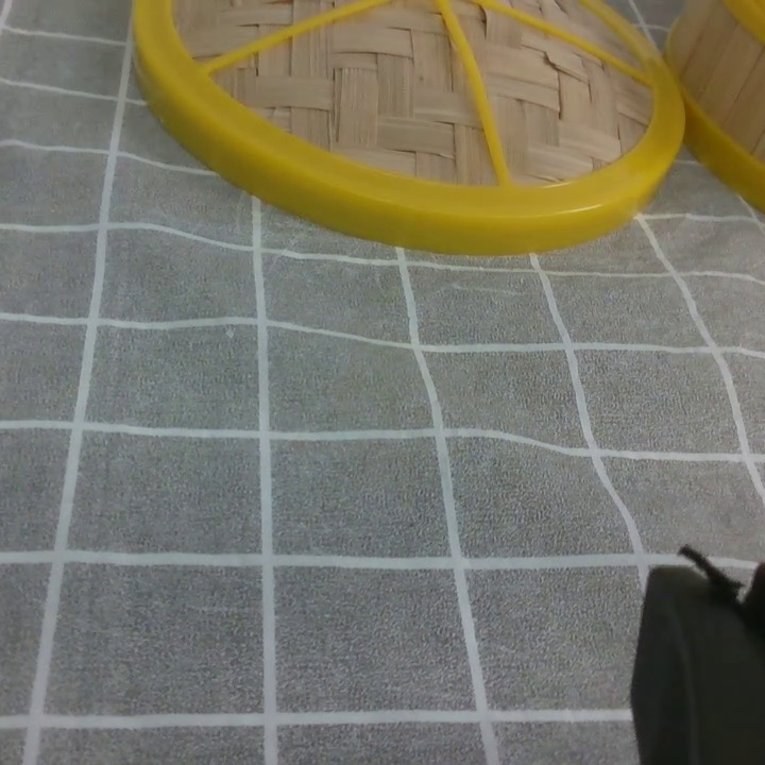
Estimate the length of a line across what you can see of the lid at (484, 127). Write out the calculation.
Real size ≈ 20.7 cm
Edges: (165, 127), (683, 127)
Apparent size = 683 − 165 = 518 px
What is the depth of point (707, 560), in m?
0.26
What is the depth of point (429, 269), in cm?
32.4
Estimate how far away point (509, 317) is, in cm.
31.4
